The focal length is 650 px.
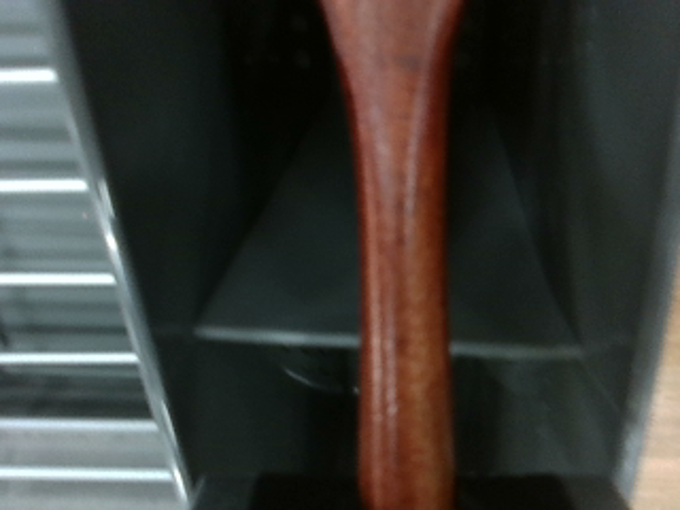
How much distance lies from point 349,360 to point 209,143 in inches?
4.97

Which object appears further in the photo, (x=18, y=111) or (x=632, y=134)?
(x=18, y=111)

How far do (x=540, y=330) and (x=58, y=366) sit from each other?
0.20m

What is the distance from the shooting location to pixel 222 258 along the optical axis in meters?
0.09

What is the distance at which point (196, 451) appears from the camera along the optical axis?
86 mm

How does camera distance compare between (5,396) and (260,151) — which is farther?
(5,396)

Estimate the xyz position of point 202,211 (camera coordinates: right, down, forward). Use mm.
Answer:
(-19, -5, 83)

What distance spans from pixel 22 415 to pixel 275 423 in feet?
0.44

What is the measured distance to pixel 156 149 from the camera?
0.231 ft

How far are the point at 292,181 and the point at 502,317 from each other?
0.163 ft

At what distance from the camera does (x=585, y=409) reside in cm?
8.1

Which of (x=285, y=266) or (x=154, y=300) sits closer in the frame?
(x=154, y=300)

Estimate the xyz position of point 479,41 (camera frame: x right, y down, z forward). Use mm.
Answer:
(28, -47, 145)

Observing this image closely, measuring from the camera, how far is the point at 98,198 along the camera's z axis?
6.1cm

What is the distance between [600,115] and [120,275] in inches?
2.13

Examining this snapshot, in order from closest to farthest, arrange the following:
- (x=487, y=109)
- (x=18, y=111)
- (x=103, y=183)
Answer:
(x=103, y=183), (x=487, y=109), (x=18, y=111)

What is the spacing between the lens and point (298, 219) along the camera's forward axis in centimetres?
10.4

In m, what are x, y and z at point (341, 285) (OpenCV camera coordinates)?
(-0.001, 0.004, 0.089)

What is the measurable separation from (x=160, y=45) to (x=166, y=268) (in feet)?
0.08

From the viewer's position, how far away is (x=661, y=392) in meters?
0.27

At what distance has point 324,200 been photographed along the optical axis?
10.9 cm

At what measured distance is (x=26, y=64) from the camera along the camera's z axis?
180 millimetres

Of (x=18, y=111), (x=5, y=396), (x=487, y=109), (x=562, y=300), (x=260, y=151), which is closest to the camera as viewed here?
(x=562, y=300)
